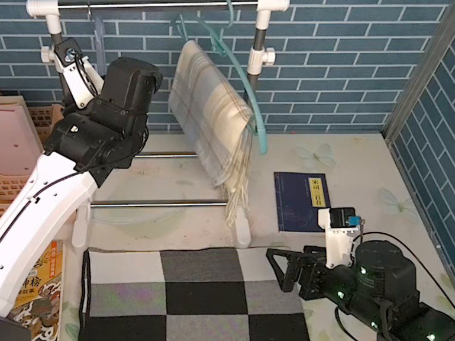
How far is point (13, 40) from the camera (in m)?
1.04
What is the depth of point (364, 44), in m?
1.05
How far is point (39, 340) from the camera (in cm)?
85.5
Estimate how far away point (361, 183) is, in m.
1.14
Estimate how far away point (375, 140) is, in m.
1.24
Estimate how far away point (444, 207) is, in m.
1.04
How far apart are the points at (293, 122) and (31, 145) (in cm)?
73.3
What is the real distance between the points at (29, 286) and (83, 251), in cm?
13.2
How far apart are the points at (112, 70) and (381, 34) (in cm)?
79.0
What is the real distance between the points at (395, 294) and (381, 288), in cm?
1.9
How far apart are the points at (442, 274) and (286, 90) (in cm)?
56.8
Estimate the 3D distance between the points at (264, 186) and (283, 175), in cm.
6.3
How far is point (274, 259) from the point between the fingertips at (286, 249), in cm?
4.5
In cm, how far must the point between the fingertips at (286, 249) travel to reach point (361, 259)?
19.7
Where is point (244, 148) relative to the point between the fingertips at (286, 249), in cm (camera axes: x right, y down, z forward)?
-5.5, -18.1, 9.5
